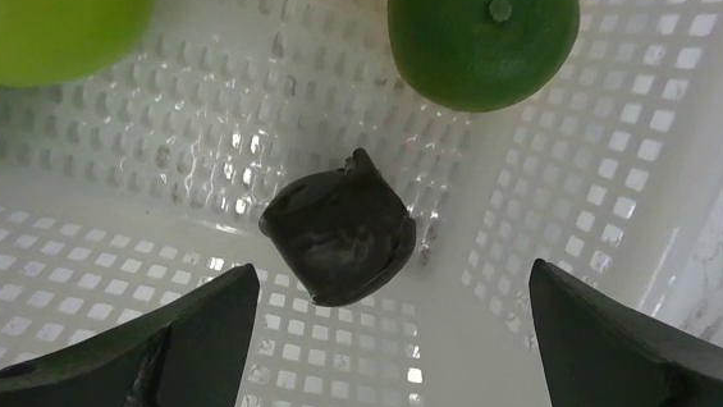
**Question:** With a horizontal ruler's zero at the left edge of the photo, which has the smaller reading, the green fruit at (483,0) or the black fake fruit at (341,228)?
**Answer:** The black fake fruit.

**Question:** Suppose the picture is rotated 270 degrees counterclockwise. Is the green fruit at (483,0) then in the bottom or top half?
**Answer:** Bottom.

